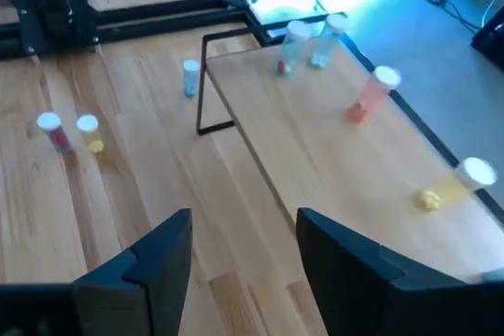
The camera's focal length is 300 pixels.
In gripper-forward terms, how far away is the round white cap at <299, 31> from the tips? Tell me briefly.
About 26.8 centimetres, forward only.
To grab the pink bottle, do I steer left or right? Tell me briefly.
Right, I think.
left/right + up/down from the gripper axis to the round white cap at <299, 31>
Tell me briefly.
Move 7.6 centimetres to the right and 8.0 centimetres up.
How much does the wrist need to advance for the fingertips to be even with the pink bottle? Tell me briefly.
About 20.9 centimetres along the axis.
